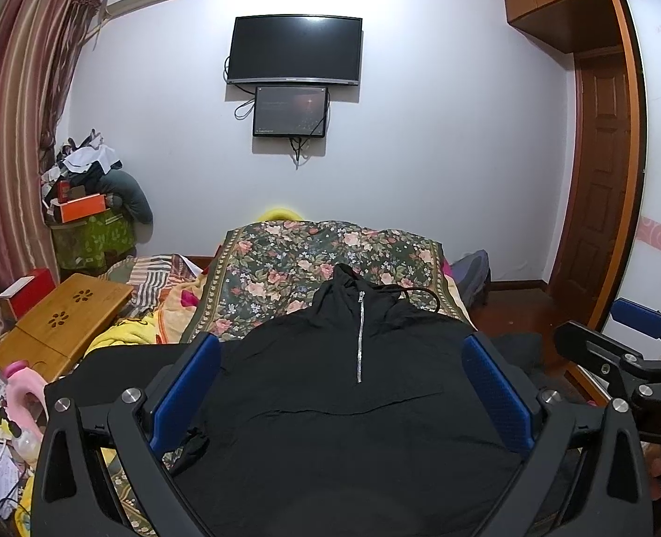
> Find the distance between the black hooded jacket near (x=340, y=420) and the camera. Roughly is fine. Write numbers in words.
Fourteen inches
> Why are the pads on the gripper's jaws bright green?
The pads on the jaws are blue, not green.
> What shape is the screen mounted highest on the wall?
It is a rectangle that is wider than it is tall.
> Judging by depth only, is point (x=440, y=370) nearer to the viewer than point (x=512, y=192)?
Yes
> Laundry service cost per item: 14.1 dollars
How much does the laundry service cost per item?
The laundry service costs 14.1 dollars per item.
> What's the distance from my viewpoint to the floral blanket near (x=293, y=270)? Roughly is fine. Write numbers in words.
Thirty-two inches
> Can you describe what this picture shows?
A dark garment is spread out in front of two gripper jaws in a cluttered room, with a flowery cloth behind it, screens on the wall, a curtain on the left and a wooden door on the right.
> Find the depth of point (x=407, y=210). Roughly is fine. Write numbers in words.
Sixty-six inches
